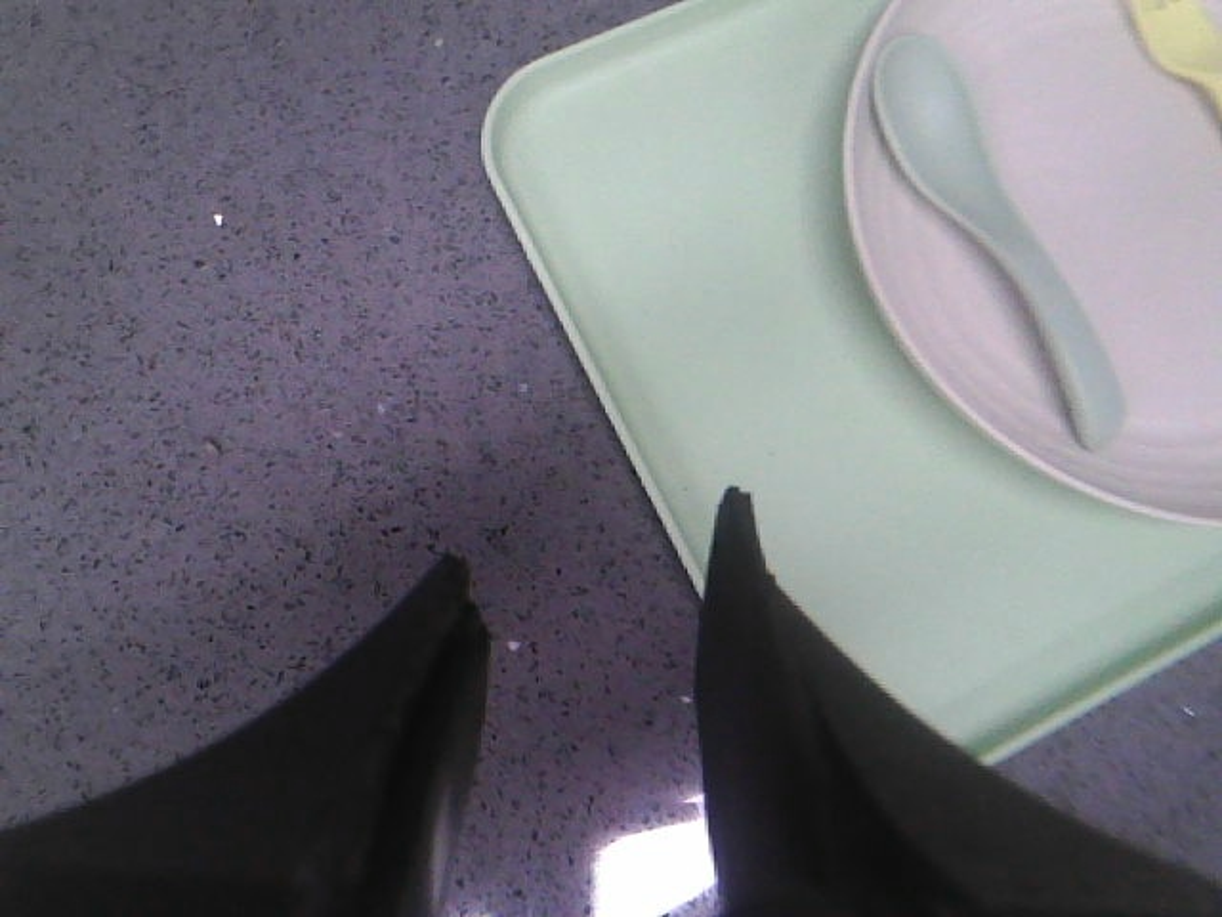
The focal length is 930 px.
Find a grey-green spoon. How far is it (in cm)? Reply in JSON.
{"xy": [923, 104], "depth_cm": 32.9}
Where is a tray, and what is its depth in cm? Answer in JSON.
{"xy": [663, 153], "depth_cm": 32.5}
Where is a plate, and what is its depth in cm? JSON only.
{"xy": [1104, 148], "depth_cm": 33.2}
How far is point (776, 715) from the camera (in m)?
0.092
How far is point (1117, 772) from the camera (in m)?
0.282
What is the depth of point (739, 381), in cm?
30.5
